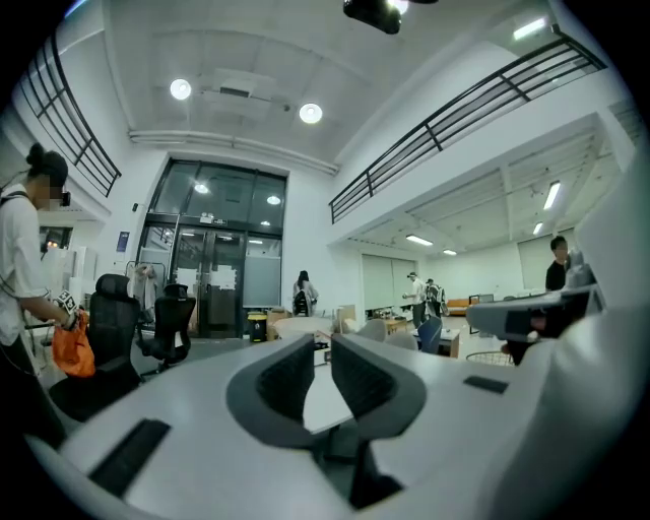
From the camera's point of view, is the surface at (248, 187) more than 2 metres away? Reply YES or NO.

YES

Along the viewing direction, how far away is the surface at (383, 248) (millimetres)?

4961

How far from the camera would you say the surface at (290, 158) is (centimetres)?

375.1

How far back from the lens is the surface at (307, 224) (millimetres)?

3877

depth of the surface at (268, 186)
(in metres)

3.956

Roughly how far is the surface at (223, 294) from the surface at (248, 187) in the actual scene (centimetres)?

279.7

